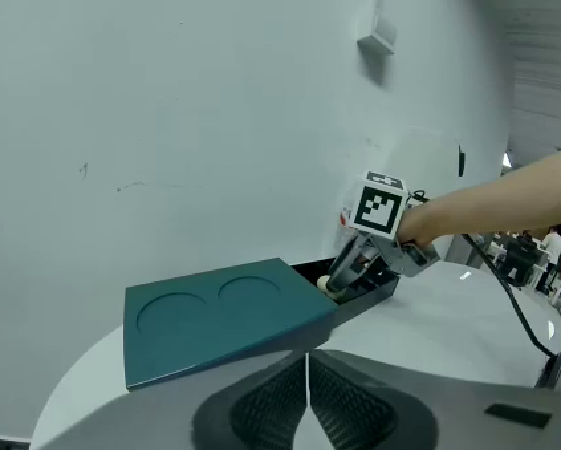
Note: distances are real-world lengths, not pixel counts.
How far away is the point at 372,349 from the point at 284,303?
0.154m

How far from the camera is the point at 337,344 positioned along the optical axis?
250 mm

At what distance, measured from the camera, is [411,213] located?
247mm

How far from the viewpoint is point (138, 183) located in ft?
0.969

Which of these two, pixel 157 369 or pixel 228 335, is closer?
pixel 157 369

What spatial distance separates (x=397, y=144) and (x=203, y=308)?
0.493 meters

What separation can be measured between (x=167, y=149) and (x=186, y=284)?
0.213m

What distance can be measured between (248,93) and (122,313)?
0.473 metres

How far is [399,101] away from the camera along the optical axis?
1.517 ft

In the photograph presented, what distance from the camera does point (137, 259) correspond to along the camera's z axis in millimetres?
323

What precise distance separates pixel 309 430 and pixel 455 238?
1307 mm

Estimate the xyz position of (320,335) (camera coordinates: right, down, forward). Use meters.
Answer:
(0.051, 0.146, 0.236)

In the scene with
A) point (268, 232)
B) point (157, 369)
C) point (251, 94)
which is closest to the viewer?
point (157, 369)

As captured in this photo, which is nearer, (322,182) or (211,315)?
(211,315)

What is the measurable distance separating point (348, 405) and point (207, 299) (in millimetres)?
204

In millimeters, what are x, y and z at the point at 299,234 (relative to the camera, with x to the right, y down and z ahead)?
(43, 21, 462)

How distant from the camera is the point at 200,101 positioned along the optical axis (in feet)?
0.982

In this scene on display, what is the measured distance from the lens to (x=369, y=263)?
11.23 inches

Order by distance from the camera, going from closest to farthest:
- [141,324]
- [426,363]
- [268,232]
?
[141,324] < [426,363] < [268,232]

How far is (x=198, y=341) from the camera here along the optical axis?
16.7 centimetres

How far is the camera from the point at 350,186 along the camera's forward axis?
0.468m

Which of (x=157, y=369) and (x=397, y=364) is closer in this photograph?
(x=157, y=369)

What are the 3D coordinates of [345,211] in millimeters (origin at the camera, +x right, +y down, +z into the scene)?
(150, -33, 452)
